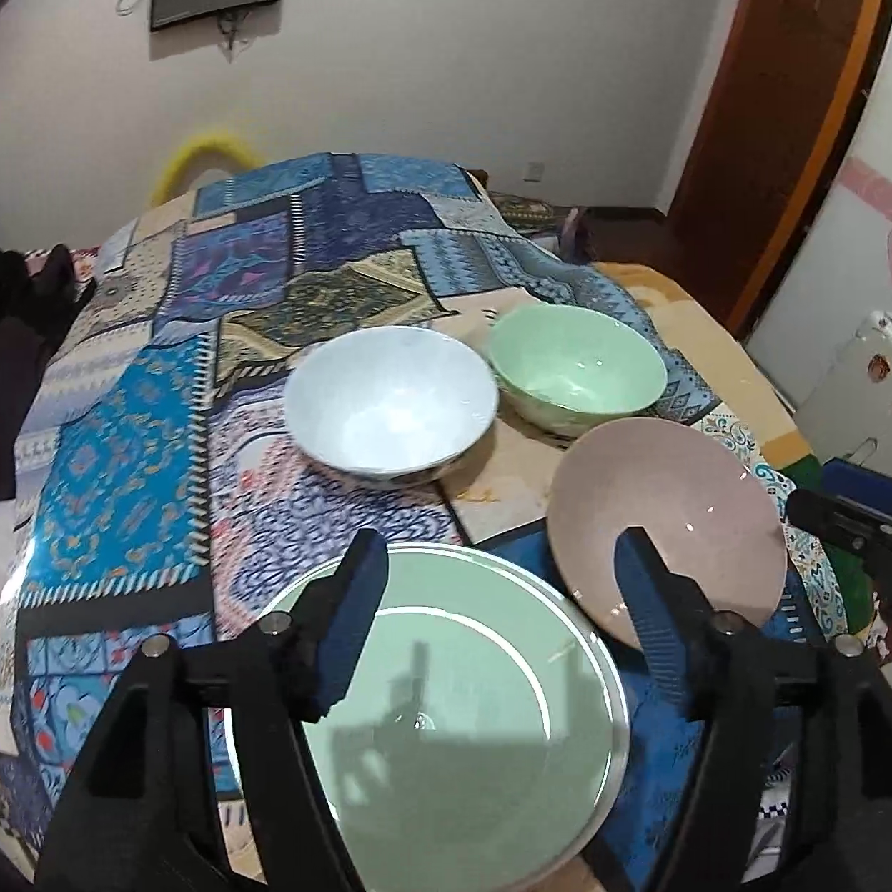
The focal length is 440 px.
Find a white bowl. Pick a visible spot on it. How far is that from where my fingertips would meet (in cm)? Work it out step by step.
Where the fingertips would meet: at (502, 540), depth ≈ 13.1 cm
White bowl: at (392, 407), depth ≈ 31.5 cm
Forward = object depth - fingertip depth = 31.5 - 13.1 = 18.4 cm
Right of the fingertips ≈ -8.1 cm
Down from the fingertips ≈ -4.8 cm
Total distance = sqrt(forward^2 + right^2 + down^2) = sqrt(18.4^2 + (-8.1)^2 + (-4.8)^2) = 20.7 cm
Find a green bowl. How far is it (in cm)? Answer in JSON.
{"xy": [578, 371], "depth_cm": 36.7}
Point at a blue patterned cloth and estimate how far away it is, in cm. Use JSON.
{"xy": [146, 428], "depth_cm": 27.1}
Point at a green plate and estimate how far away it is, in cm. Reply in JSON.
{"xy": [460, 735], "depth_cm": 17.2}
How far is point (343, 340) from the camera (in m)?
0.30
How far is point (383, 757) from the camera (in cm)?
15.9
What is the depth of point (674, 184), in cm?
186.7
